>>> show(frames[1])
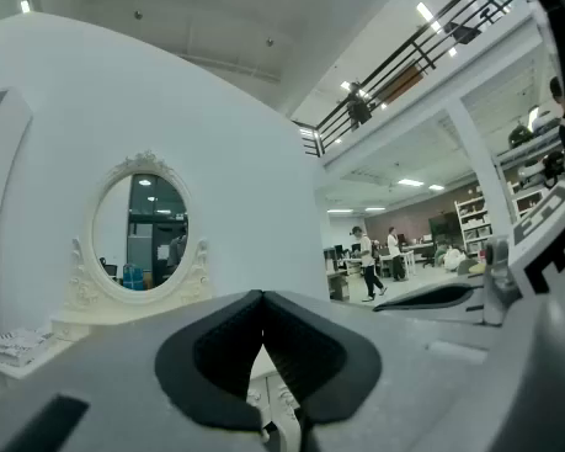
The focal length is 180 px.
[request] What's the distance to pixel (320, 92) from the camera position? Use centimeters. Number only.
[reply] 373.0
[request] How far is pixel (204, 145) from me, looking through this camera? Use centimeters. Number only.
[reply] 89.2
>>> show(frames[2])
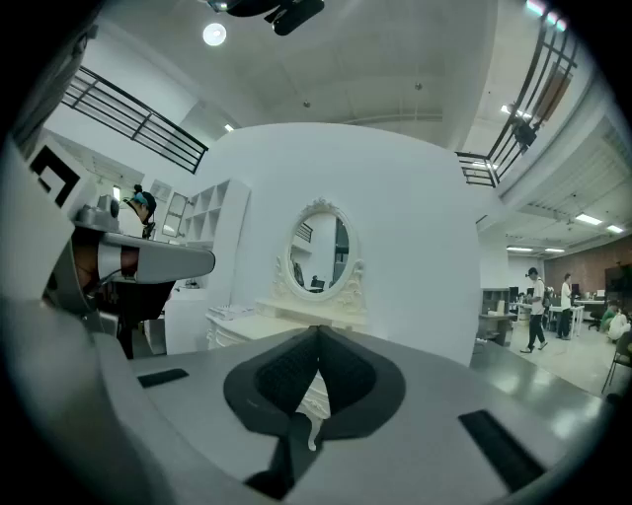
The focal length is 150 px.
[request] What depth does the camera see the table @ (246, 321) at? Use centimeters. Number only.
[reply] 81.6
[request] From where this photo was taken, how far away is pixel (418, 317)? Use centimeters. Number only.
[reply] 66.5
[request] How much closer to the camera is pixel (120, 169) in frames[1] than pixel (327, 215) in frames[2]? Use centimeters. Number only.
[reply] 37.1
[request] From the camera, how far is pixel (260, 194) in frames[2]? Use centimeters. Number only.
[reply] 130.4
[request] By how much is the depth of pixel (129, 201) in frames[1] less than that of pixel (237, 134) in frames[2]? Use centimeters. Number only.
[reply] 114.4
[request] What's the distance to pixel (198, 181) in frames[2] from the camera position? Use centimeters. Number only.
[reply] 202.6
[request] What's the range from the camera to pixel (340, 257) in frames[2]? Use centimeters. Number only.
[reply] 95.2
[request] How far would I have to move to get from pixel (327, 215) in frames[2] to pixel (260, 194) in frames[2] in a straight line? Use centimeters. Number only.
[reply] 72.0
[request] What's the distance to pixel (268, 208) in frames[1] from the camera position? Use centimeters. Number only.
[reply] 103.0
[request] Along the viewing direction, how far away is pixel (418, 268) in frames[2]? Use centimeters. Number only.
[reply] 71.2
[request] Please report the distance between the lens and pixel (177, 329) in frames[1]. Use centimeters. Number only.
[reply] 6.6
